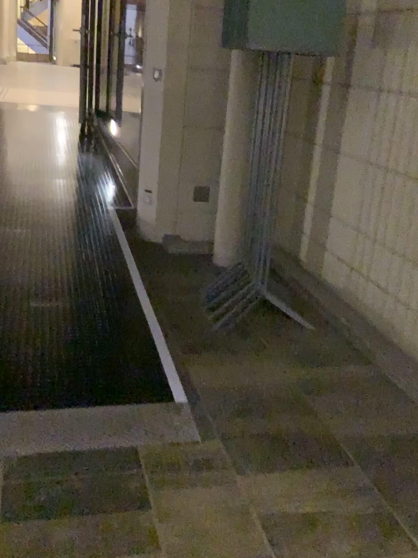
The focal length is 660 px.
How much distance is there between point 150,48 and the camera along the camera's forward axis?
463 centimetres

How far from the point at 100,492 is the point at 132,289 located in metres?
1.70

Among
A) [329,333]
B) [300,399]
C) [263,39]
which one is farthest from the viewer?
[329,333]

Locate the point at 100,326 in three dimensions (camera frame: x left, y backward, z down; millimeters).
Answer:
(518, -3217, 230)

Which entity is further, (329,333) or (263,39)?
(329,333)

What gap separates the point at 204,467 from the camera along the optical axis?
2317mm

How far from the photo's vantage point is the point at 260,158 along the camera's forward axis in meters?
4.13

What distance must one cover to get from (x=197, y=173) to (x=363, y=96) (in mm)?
1527

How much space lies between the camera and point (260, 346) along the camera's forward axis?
3.33 m

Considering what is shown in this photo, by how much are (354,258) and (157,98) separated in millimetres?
1849

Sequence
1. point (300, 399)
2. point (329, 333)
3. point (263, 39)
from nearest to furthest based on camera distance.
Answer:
point (300, 399) < point (263, 39) < point (329, 333)

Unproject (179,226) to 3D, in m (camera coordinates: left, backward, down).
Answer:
(0.22, -4.91, -0.38)

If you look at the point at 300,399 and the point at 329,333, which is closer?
the point at 300,399

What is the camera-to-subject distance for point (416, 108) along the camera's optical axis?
324 centimetres

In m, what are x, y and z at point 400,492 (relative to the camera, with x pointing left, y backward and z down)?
(-0.65, -2.28, 0.72)

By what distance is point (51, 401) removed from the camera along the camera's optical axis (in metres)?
2.59

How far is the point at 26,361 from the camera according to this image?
2.84m

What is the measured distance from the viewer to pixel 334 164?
4.09m

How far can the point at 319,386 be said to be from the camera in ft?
9.72

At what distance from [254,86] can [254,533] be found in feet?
9.31

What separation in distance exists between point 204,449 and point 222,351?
0.85 meters

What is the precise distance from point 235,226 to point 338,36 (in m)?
1.36
